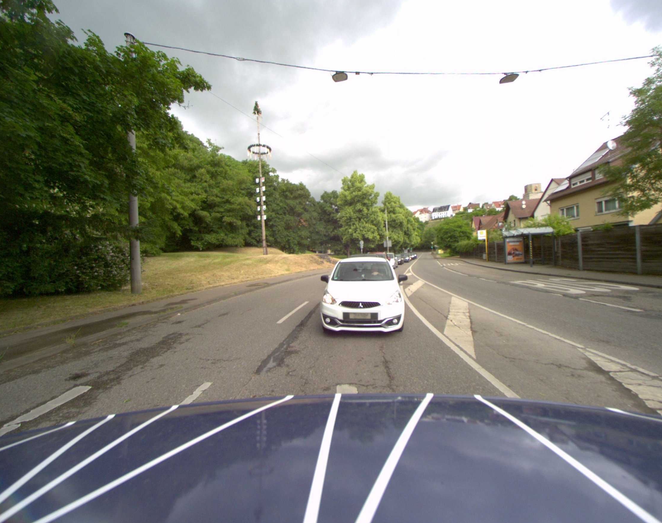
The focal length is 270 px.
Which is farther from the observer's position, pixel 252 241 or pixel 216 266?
pixel 252 241

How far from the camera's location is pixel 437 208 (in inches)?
1437

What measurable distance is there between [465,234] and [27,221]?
167 feet

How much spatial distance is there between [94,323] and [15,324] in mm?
1633

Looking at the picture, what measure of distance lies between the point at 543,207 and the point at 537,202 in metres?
8.53

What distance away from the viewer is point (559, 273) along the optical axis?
45.9 feet

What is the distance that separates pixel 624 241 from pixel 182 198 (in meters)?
27.8

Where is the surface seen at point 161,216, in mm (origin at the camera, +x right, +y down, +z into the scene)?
(-15701, -4180, 25708)

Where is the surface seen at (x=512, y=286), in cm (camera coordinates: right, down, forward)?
(818, 112, 1201)

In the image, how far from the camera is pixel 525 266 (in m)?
20.3

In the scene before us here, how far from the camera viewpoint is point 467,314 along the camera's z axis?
7225 mm

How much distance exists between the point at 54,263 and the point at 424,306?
11268 millimetres

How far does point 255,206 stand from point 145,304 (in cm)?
3273

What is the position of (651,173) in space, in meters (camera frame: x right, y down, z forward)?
(13.25, -3.62, 10.79)

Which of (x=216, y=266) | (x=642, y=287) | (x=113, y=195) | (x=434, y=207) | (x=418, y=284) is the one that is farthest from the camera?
(x=434, y=207)

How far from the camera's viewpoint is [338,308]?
4.90 m

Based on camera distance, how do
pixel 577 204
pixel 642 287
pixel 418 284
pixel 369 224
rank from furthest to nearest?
pixel 369 224 > pixel 577 204 > pixel 418 284 > pixel 642 287

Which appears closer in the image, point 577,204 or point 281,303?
point 281,303

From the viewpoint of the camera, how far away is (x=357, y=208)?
44071 mm

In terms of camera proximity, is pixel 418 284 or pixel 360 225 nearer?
pixel 418 284

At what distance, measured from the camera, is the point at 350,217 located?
44.8m

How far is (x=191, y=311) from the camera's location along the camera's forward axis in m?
8.36

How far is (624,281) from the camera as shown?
404 inches
